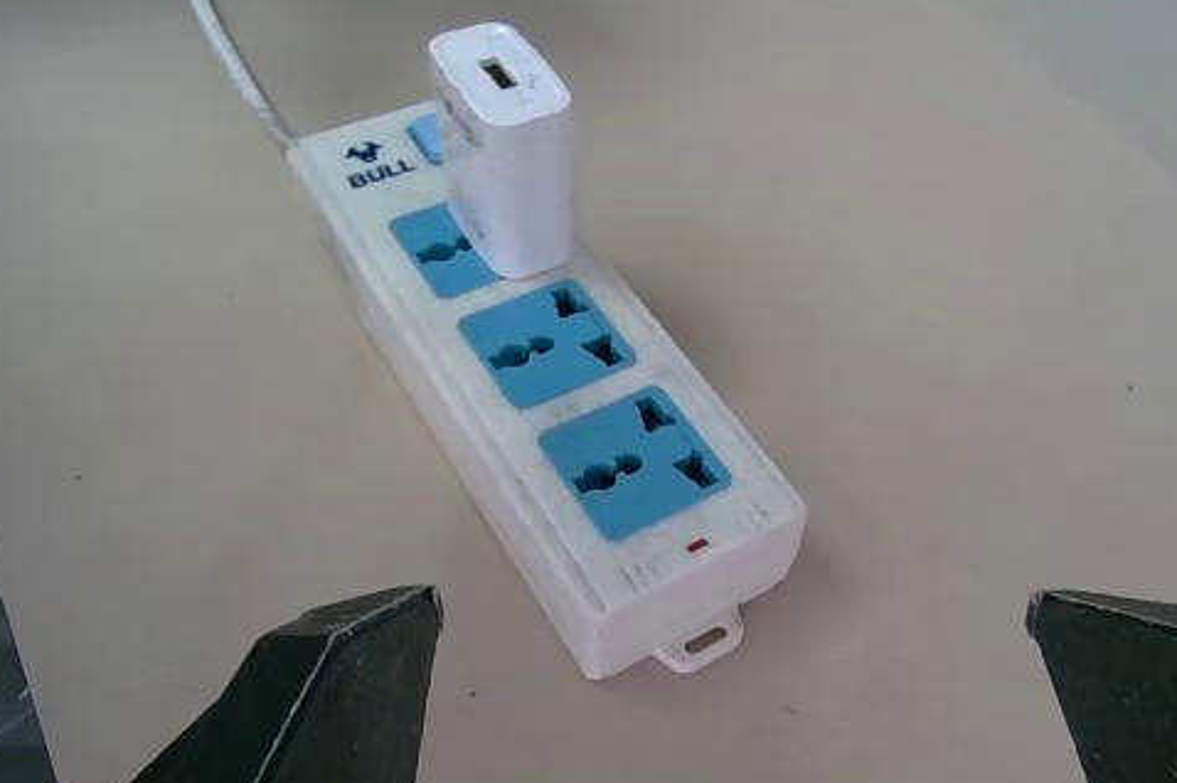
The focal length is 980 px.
What would a ruler say the small white charger block at x=506, y=119 is, lengthwise?
(A) 1.2in (B) 2.3in
Answer: B
What's the as-the-crow-flies distance from the power strip at x=636, y=505 to the small white charger block at x=506, y=119?
(A) 3.5in (B) 6.0in (C) 10.3in
Answer: A
